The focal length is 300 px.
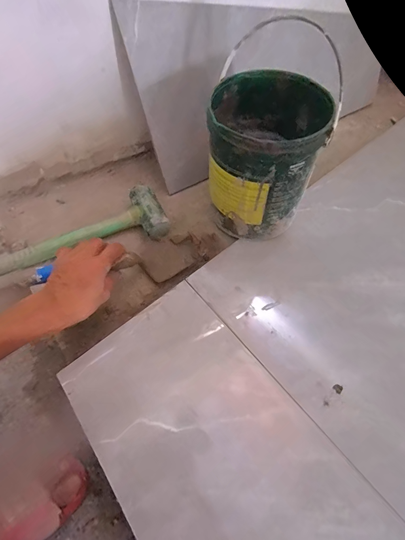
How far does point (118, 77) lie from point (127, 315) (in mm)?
381

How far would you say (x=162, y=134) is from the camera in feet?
1.72

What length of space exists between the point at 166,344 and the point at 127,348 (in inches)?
2.24

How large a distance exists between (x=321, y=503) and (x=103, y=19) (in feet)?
2.28

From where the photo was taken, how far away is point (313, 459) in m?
0.38

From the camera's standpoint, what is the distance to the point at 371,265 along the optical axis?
0.52 meters

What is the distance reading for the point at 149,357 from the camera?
431 millimetres

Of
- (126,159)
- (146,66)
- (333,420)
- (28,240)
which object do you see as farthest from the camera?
(126,159)

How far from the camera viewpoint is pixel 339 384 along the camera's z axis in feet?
1.39

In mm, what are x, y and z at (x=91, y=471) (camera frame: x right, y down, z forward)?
(-167, 304, 445)

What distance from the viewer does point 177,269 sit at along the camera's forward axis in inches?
19.25

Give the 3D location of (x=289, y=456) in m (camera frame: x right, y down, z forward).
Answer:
(0.112, 0.240, 0.380)

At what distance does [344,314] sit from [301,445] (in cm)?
20.9

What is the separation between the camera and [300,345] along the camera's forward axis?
44.7 cm

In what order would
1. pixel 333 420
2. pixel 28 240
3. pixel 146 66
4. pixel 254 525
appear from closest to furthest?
pixel 254 525, pixel 333 420, pixel 146 66, pixel 28 240

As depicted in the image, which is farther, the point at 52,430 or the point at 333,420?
the point at 52,430

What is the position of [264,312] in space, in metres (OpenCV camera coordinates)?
(0.098, 0.067, 0.469)

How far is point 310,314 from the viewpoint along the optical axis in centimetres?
47.6

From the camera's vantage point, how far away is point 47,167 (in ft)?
1.74

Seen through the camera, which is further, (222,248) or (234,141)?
(222,248)

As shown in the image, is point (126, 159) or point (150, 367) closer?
point (150, 367)

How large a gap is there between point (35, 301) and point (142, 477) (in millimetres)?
254

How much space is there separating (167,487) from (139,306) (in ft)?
0.82
